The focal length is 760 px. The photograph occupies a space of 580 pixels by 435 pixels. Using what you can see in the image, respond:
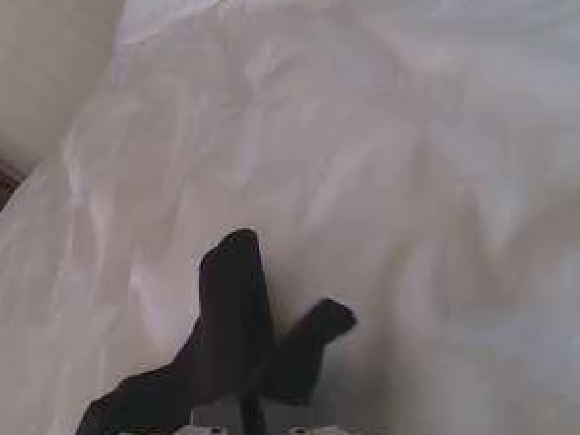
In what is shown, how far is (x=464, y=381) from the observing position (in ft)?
0.807

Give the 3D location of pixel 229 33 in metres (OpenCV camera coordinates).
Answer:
(-0.066, -0.196, 0.815)

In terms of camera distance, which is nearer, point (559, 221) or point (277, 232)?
point (559, 221)

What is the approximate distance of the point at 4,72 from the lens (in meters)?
3.367

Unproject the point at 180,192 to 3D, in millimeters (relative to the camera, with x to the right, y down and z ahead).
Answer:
(-80, -18, 550)

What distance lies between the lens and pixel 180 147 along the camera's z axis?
0.638 meters

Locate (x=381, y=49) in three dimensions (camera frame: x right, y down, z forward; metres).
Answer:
(0.048, -0.089, 0.412)

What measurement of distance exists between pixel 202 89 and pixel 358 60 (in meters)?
0.301

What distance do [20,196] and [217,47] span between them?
2.569ft

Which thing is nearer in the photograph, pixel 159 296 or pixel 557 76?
pixel 557 76

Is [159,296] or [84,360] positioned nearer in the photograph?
[159,296]

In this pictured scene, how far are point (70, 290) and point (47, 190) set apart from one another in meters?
0.528

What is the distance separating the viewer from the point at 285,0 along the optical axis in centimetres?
70.5

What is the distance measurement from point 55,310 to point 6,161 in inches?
117.59

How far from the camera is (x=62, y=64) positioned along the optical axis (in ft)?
11.320

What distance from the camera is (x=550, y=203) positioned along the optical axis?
25.8 centimetres

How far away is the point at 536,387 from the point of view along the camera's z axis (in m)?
0.224

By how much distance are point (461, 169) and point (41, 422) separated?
1.202 feet

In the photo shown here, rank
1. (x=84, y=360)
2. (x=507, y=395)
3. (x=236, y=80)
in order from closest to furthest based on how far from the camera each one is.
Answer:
1. (x=507, y=395)
2. (x=84, y=360)
3. (x=236, y=80)

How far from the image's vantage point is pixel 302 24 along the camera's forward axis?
1.801ft

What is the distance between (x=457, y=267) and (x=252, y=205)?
16.9cm

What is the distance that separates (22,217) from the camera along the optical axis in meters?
1.224

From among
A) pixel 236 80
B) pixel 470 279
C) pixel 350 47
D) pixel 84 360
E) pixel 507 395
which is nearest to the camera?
pixel 507 395
